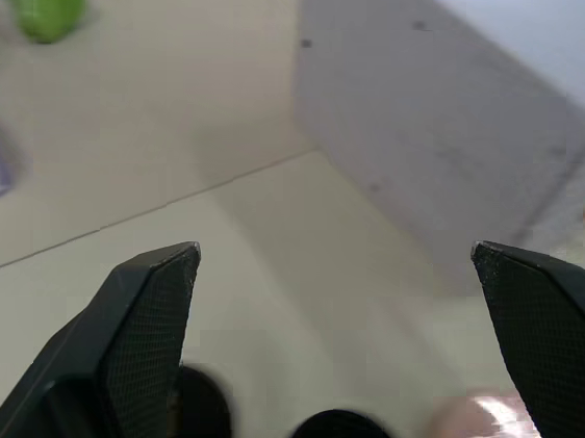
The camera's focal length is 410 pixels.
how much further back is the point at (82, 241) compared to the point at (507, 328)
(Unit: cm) Depth difference is 16.4 cm.
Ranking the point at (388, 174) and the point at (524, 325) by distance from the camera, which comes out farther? The point at (388, 174) is farther.
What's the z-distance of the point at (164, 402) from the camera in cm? Roughly 7.5 cm.
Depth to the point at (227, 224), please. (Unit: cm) Estimated at 26.0 cm.
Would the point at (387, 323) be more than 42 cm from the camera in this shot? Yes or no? No.
